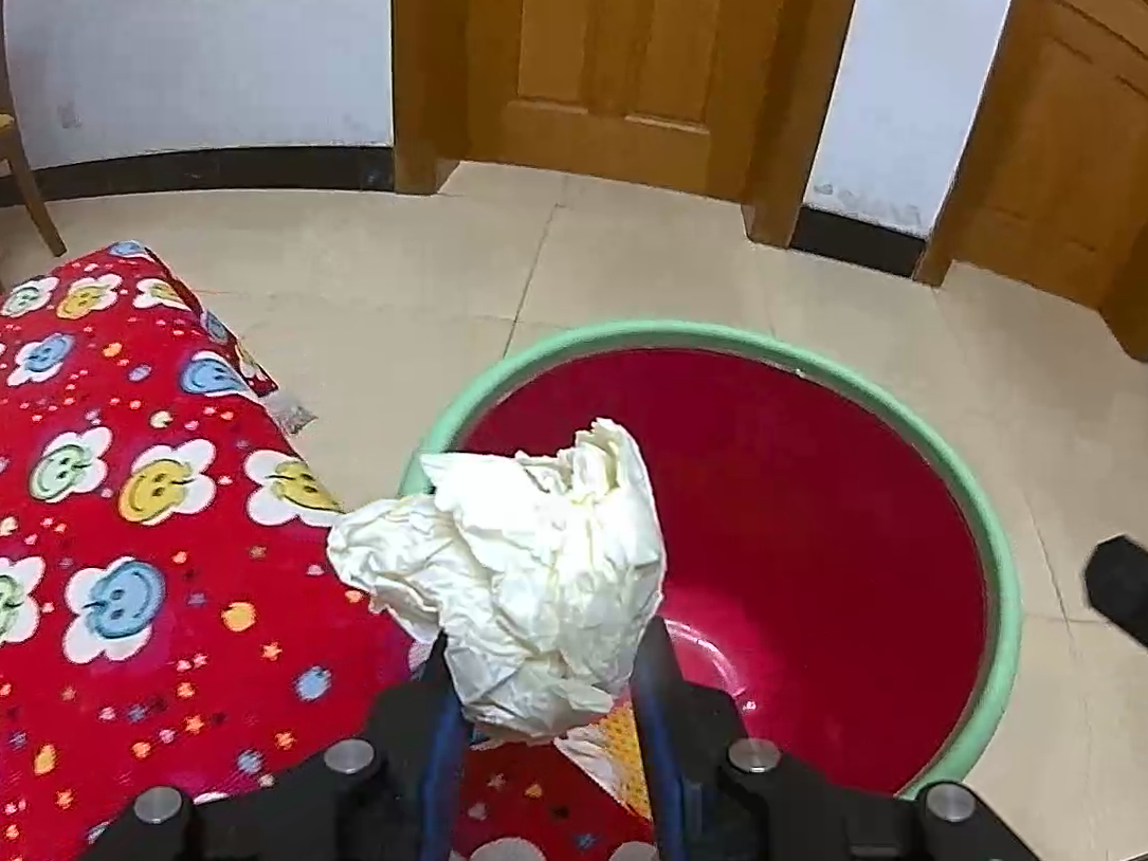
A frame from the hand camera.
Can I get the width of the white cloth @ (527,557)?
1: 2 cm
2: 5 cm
2
